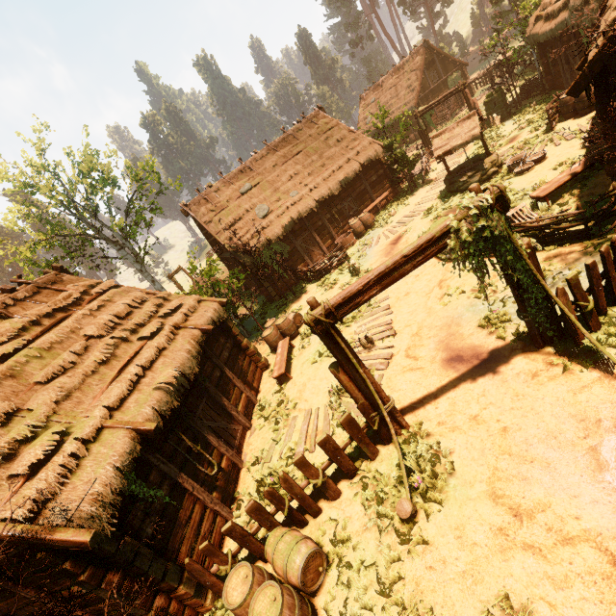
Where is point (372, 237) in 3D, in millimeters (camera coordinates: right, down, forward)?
(3819, -4221, 18375)

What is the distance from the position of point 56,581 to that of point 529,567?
314 inches

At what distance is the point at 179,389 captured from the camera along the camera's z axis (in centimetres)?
813

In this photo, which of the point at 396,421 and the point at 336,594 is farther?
the point at 396,421

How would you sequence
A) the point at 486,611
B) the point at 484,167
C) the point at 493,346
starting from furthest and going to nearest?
the point at 484,167, the point at 493,346, the point at 486,611

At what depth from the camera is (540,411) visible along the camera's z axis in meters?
5.60

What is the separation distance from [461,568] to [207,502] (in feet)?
18.5

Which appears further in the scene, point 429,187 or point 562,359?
point 429,187

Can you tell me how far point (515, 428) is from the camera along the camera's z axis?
18.5 feet

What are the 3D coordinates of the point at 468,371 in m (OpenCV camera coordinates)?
(3.72, 1.46, 7.16)

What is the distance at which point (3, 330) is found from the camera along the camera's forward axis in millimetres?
8250

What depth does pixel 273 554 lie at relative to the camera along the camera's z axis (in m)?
5.61

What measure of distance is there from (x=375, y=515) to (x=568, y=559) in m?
2.82

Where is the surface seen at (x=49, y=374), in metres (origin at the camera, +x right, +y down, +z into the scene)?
(-6.12, 1.58, 7.29)

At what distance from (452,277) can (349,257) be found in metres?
7.61

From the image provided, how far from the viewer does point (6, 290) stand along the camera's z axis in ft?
31.9

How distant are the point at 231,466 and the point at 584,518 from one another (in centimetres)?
768

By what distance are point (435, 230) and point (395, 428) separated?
13.9 feet

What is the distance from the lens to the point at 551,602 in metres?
3.81

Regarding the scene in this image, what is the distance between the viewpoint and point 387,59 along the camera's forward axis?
68.0 m

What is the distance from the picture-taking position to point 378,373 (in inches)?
348

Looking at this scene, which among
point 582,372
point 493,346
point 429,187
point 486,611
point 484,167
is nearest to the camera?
point 486,611
